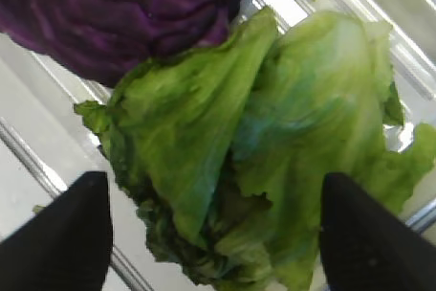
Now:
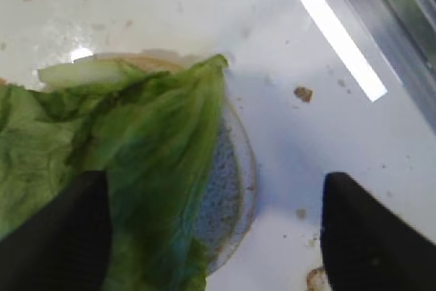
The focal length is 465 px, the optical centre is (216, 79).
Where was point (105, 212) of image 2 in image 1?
on the gripper
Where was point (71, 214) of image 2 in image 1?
on the gripper
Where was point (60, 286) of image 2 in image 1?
on the gripper
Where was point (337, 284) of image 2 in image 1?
on the gripper
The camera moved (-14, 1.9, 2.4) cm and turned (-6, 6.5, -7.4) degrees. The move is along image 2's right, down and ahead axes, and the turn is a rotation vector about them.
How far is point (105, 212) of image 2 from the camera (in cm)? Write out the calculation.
In image 1: it moves with the camera, so can't triangulate
Estimated depth: about 11.5 cm
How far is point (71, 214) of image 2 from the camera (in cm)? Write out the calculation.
In image 1: it moves with the camera, so can't triangulate
Estimated depth: about 9.4 cm
